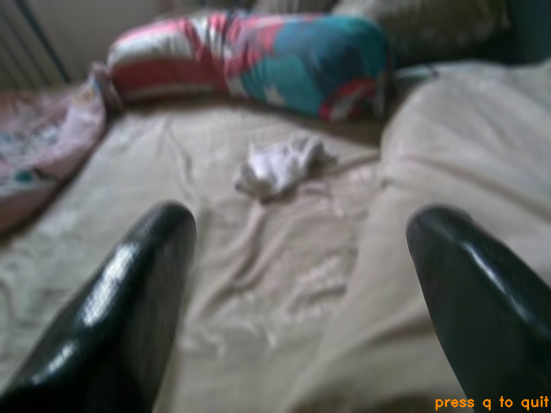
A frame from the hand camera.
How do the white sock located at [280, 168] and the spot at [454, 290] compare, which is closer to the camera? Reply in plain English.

I'd say the spot at [454, 290].

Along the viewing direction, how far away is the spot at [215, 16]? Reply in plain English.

The spot at [215, 16] sits about 894 mm away.

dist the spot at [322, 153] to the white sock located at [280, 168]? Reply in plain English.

About 87 mm apart.

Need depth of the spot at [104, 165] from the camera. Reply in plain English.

It's roughly 781 mm from the lens.

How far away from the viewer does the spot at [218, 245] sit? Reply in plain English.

It's about 510 mm away.

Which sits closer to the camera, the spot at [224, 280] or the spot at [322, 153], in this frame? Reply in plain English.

I'd say the spot at [224, 280].

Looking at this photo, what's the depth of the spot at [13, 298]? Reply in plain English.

Estimated at 489 mm.

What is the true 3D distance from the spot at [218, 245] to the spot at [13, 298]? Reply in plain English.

approx 298 mm

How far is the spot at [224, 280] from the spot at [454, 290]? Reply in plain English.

Roughly 398 mm in a straight line.

